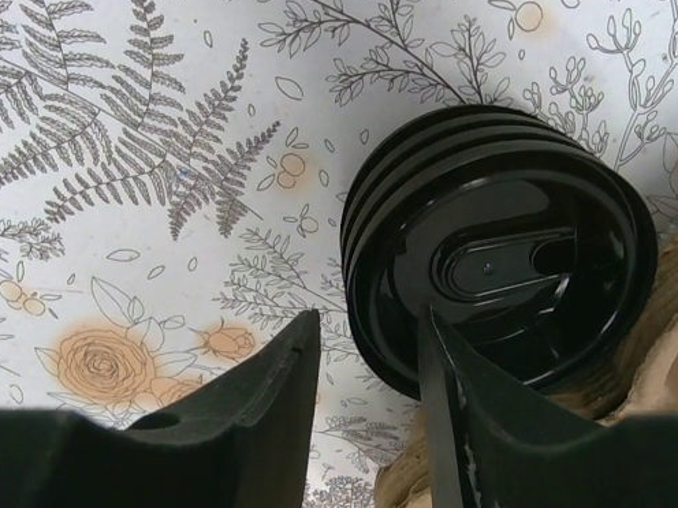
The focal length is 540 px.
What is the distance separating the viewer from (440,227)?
0.153 metres

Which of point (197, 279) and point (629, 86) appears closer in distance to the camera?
point (629, 86)

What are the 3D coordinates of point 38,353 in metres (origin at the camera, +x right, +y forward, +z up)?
(-0.127, 0.234, -0.042)

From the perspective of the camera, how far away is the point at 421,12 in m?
0.170

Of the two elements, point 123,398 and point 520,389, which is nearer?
point 520,389

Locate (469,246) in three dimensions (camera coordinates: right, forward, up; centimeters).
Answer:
(3.9, 15.7, 0.2)

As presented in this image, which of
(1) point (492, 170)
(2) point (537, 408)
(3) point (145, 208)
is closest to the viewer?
(2) point (537, 408)

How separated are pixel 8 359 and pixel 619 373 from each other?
0.240m

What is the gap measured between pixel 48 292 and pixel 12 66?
0.087 meters

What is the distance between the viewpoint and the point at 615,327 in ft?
0.511

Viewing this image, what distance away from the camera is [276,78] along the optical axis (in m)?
0.181

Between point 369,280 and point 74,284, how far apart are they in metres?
0.135

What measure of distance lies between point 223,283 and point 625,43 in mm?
170

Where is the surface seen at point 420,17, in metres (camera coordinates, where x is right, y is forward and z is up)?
(0.026, 0.171, 0.077)

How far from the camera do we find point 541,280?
0.540ft

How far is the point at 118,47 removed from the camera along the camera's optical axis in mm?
177

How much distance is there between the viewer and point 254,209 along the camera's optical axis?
0.203 m

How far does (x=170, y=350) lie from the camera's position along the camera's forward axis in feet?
0.765

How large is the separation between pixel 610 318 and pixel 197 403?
4.92 inches

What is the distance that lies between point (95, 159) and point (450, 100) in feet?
0.415

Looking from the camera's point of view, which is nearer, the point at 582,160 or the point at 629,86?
the point at 582,160

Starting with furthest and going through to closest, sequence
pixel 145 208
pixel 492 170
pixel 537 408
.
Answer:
pixel 145 208 → pixel 492 170 → pixel 537 408

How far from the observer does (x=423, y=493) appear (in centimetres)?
17.6
